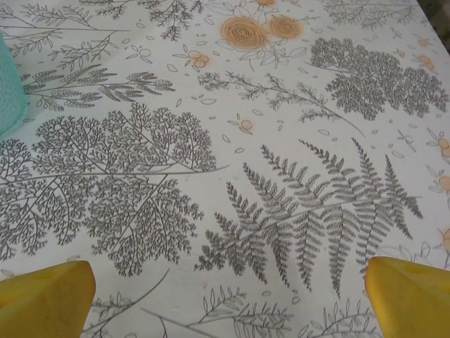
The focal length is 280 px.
From the current fingertip position, the teal cup is reached by moving 12 cm left, 4 cm up and 8 cm forward.
